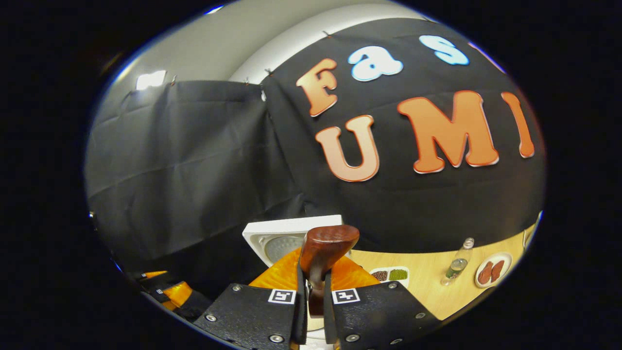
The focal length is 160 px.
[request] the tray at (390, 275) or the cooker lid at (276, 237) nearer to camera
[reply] the cooker lid
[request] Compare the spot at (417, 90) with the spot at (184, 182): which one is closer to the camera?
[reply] the spot at (417, 90)
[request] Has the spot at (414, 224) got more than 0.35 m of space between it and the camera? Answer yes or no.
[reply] yes
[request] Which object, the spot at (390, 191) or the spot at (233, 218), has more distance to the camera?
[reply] the spot at (233, 218)
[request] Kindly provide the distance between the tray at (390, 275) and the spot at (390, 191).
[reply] 0.394 m
